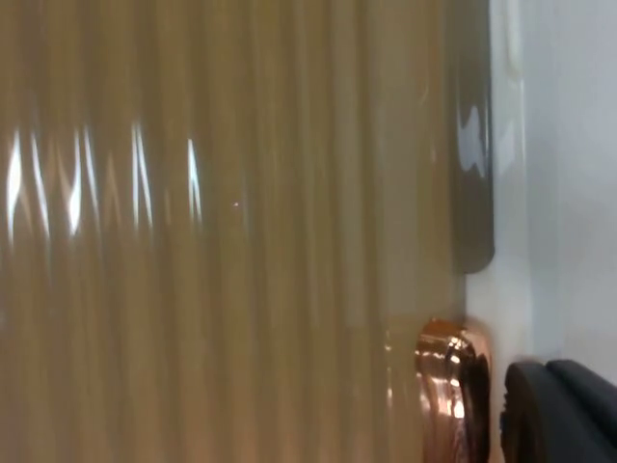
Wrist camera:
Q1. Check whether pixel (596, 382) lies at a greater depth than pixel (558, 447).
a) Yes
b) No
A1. a

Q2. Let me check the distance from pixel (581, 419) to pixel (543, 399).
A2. 7 mm

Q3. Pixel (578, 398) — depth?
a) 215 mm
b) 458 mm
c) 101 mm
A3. c

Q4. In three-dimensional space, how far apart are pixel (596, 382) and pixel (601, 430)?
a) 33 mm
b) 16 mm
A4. b

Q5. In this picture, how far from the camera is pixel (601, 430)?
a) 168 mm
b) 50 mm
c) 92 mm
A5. c

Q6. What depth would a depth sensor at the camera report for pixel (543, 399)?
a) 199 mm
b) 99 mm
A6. b

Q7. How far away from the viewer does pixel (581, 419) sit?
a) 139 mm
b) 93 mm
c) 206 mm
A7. b

